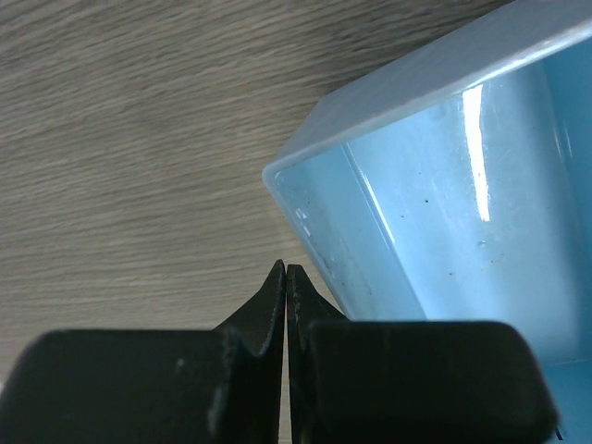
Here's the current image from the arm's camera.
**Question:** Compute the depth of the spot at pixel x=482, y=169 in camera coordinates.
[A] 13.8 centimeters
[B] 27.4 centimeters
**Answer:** A

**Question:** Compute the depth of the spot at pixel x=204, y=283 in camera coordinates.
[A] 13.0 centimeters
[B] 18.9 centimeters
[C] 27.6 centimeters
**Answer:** B

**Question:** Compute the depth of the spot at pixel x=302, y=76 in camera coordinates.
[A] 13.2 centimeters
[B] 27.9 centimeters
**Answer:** A

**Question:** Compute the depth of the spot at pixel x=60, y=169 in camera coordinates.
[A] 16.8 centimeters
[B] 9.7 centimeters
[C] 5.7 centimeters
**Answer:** A

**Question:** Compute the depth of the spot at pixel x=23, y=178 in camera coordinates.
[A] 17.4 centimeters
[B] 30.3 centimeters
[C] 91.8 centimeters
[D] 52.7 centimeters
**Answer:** A

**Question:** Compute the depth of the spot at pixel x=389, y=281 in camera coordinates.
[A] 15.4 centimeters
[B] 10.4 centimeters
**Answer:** A

